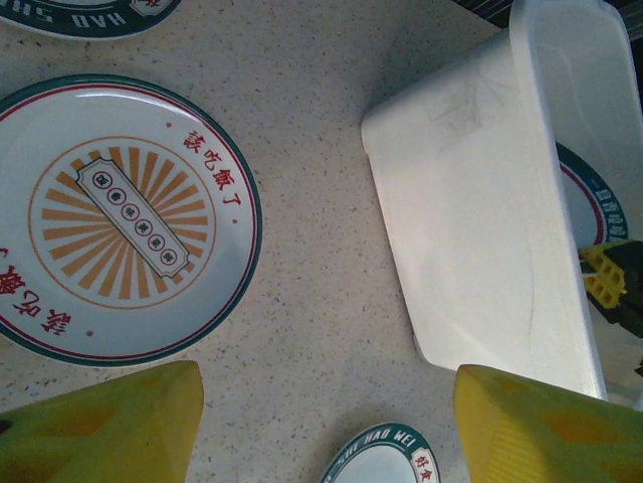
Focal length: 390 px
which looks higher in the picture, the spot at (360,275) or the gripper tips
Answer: In the picture, the spot at (360,275) appears higher than the gripper tips.
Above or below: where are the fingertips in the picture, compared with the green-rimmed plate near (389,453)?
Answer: In the picture, the fingertips are above the green-rimmed plate near (389,453).
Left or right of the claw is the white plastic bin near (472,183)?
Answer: Right.
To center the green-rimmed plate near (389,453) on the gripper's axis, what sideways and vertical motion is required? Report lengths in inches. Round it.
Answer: 2 inches right, then 11 inches down.
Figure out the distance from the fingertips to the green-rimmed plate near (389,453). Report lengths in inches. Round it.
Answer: About 13 inches.
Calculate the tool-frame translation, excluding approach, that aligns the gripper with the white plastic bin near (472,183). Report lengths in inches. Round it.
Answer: 4 inches right, then 1 inch down.
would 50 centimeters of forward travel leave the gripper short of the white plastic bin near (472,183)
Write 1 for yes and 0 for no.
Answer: 0
